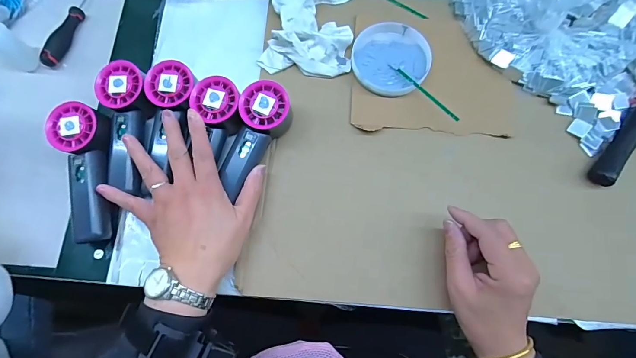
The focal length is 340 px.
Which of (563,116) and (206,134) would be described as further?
(563,116)

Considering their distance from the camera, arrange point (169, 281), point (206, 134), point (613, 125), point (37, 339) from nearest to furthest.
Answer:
point (169, 281) < point (206, 134) < point (613, 125) < point (37, 339)

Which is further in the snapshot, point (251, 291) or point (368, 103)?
point (368, 103)

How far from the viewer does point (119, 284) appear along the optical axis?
381 mm

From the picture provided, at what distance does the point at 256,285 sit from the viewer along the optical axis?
38.0 cm

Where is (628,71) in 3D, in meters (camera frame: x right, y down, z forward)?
(0.407, -0.141, 0.455)

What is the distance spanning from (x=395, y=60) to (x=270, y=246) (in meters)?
0.29

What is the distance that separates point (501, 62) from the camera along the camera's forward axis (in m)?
0.45

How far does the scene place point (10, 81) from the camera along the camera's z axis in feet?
1.48

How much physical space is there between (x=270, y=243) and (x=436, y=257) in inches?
7.45

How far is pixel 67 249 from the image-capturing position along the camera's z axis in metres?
0.39

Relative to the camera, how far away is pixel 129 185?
38.3cm

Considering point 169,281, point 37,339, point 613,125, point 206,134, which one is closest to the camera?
point 169,281

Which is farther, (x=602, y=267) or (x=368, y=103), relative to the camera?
(x=602, y=267)

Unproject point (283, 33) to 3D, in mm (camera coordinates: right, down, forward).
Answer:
(-44, -183, 428)

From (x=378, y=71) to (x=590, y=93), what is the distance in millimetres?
268

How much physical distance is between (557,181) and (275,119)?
14.95 inches

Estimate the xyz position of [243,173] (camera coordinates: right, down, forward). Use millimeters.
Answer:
(-85, -6, 384)

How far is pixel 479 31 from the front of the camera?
0.45 m

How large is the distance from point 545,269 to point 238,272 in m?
0.61

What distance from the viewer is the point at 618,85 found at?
45.9cm

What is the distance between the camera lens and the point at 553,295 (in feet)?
2.17

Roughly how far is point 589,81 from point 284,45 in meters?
0.38
